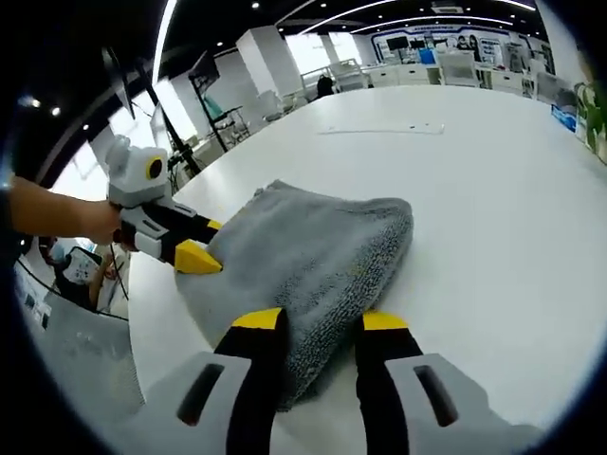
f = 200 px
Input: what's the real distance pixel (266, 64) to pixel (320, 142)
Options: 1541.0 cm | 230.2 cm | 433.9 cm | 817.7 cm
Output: 433.9 cm
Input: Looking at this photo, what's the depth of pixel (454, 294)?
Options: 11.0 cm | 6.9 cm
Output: 11.0 cm
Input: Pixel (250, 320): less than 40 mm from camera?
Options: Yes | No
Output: No
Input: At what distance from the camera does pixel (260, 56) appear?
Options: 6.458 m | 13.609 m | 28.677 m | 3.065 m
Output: 3.065 m
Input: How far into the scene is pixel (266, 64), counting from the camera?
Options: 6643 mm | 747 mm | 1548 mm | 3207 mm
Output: 3207 mm
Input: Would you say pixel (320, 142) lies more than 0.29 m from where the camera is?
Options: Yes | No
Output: Yes
